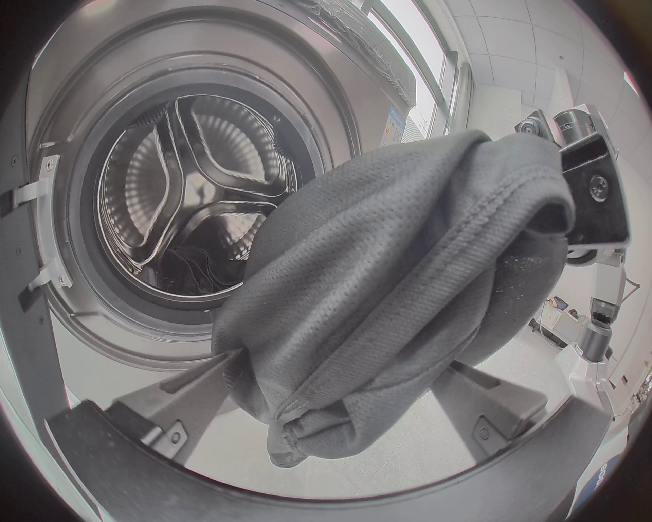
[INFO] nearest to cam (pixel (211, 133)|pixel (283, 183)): pixel (211, 133)
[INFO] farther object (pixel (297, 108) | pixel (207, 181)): pixel (207, 181)
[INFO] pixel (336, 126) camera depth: 204 millimetres
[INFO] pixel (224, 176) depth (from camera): 364 millimetres
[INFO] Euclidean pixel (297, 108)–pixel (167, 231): 398 millimetres
